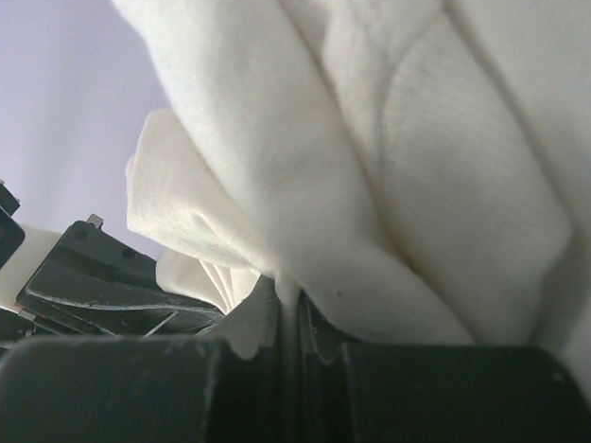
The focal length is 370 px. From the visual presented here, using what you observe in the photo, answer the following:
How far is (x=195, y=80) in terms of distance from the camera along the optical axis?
0.106 metres

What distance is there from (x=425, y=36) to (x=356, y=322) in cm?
7.0

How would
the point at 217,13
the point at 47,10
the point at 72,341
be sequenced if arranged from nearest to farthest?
1. the point at 72,341
2. the point at 217,13
3. the point at 47,10

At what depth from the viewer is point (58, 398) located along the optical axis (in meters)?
0.030

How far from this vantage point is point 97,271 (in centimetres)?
23.0

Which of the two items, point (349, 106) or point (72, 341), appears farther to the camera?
point (349, 106)

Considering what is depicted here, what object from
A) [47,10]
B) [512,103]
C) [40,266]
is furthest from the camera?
[47,10]

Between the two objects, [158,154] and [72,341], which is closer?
[72,341]

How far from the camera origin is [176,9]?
0.102 meters

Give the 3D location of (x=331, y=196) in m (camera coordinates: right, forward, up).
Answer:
(0.010, 0.098, 0.007)

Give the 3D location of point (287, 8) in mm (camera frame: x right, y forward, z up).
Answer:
(-2, 103, 60)

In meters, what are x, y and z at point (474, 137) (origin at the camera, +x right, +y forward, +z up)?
(0.040, 0.082, 0.019)

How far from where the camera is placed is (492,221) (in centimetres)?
8.4

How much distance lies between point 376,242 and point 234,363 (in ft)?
0.211

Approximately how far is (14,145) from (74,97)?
13.6cm

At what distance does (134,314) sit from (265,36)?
0.642ft

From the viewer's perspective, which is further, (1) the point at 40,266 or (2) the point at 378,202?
(1) the point at 40,266

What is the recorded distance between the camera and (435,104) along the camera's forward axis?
0.086 m

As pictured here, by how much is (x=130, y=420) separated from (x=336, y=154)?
8.4 cm

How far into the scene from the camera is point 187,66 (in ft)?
0.346

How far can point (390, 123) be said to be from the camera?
0.094 meters

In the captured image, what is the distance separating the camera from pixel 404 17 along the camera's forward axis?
8.8cm
